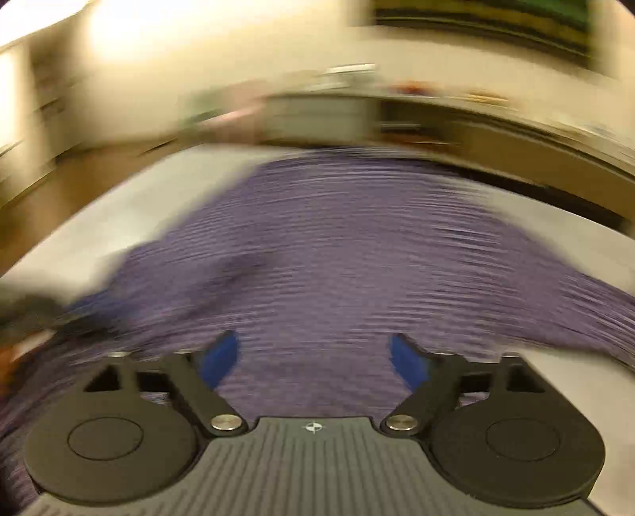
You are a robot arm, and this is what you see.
- depth from camera for point (121, 123)
- 2906 mm
- Estimate the distance that separates point (228, 305) and the blurred shirt at (337, 246).
- 132 mm
- depth from camera for the blurred shirt at (337, 246)
- 323 mm
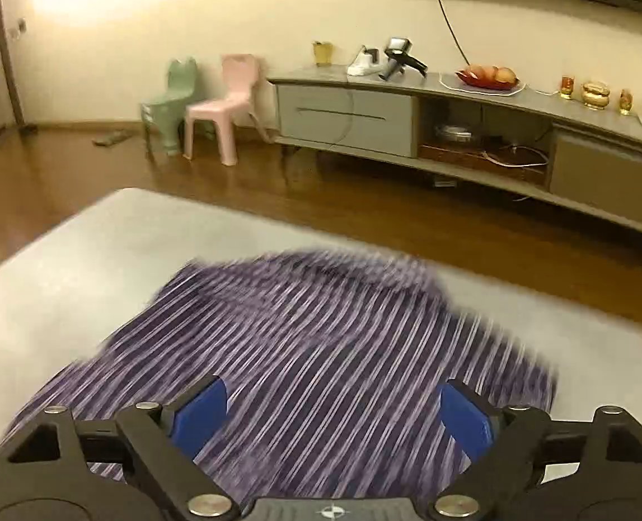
- depth from camera for the shirt at (327, 353)
- 334 mm
- Estimate the distance that separates the pink chair at (226, 101) and the long low grey sideboard at (534, 146).
- 1573 mm
- depth from camera for the long low grey sideboard at (534, 146)
- 1390 mm
